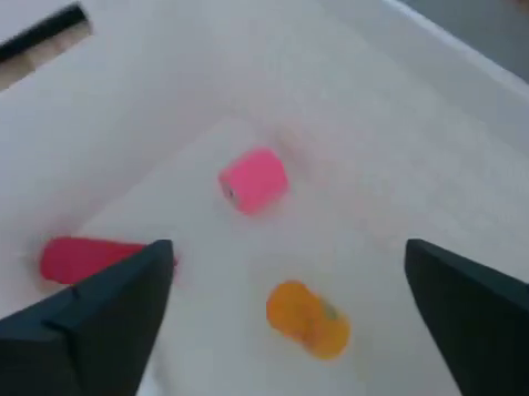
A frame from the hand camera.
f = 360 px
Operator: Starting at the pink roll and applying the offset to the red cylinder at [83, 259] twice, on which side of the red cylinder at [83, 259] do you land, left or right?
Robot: left
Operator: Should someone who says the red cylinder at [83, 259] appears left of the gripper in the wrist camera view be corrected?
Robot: no
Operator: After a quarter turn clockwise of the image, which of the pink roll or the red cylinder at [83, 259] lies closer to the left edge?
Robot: the red cylinder
